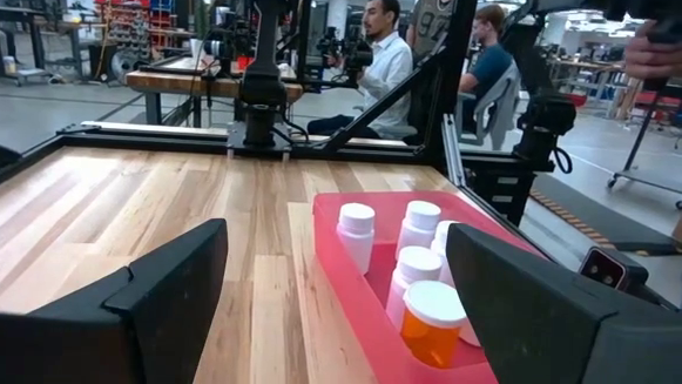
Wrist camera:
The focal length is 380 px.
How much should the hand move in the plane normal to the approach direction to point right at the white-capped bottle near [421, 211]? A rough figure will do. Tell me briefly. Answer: Go 11 centimetres right and 12 centimetres down.
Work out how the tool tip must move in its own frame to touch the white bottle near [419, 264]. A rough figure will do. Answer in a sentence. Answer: Reaching the white bottle near [419, 264] means the fingers travel 8 centimetres right, 12 centimetres down and 18 centimetres forward.
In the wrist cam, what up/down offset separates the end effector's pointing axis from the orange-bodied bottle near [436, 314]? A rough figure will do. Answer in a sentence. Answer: The up/down move of the end effector in its own frame that lines it up with the orange-bodied bottle near [436, 314] is 13 centimetres down.
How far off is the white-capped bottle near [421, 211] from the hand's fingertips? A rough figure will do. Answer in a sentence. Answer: The gap from the gripper tips to the white-capped bottle near [421, 211] is around 31 centimetres.
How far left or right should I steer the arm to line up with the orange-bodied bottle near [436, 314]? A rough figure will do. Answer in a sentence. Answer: The left/right displacement of the orange-bodied bottle near [436, 314] relative to the tool tip is 8 centimetres right.
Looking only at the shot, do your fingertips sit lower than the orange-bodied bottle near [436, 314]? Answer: No.
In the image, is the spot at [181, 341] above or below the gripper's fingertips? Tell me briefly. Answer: The spot at [181, 341] appears below the gripper's fingertips in the image.
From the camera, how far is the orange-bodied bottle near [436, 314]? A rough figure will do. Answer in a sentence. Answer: The z-distance from the camera to the orange-bodied bottle near [436, 314] is 27 centimetres.
